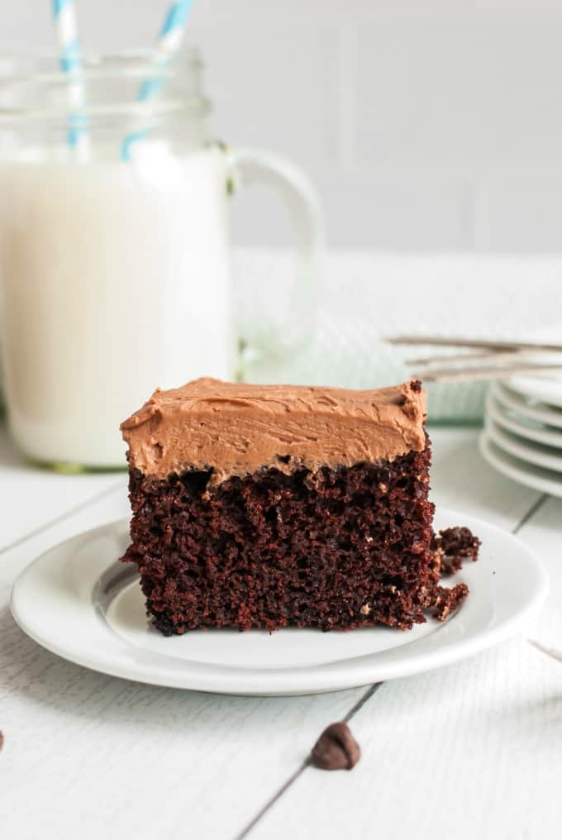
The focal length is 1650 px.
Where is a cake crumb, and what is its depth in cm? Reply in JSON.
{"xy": [454, 548], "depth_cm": 46.6}
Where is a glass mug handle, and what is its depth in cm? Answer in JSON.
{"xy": [309, 248], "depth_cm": 64.4}
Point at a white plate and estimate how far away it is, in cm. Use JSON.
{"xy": [259, 662], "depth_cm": 41.7}
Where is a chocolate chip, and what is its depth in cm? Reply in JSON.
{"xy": [336, 748], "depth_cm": 38.4}
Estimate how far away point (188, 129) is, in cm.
59.3
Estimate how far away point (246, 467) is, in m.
0.433
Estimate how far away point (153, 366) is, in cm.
58.7
